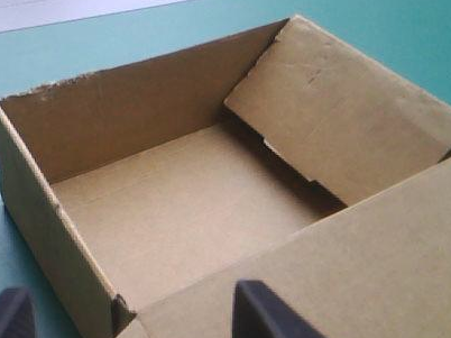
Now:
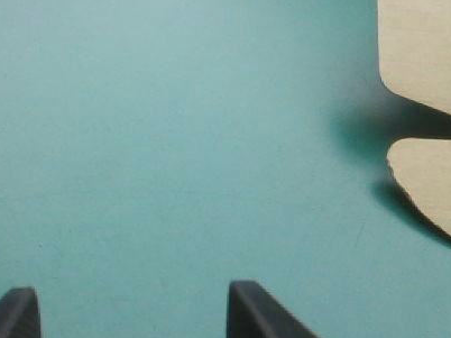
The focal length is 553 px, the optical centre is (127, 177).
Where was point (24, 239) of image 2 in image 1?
hidden
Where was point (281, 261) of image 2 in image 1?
hidden
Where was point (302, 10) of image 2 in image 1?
hidden
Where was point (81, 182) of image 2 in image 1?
hidden
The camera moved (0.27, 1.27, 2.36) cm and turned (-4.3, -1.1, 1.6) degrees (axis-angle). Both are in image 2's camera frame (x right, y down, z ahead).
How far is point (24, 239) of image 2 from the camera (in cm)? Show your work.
Match in image 1: hidden, so can't triangulate
Estimated depth: about 37.0 cm
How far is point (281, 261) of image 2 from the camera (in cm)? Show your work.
Match in image 1: hidden, so can't triangulate
Estimated depth: about 36.0 cm
